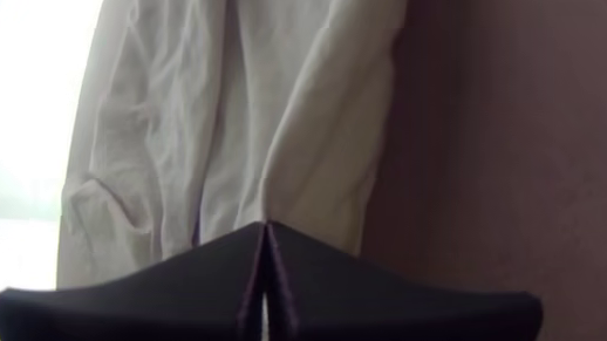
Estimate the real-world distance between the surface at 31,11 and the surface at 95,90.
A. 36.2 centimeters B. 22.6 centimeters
B. 22.6 centimeters
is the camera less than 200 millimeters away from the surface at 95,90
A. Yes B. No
B. No
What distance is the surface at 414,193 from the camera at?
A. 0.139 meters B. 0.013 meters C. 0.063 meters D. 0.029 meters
A. 0.139 meters
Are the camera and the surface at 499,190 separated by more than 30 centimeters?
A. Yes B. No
B. No
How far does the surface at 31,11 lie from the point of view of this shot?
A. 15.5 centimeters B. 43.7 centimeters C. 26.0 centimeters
B. 43.7 centimeters
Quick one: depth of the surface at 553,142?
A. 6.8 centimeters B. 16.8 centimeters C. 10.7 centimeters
C. 10.7 centimeters
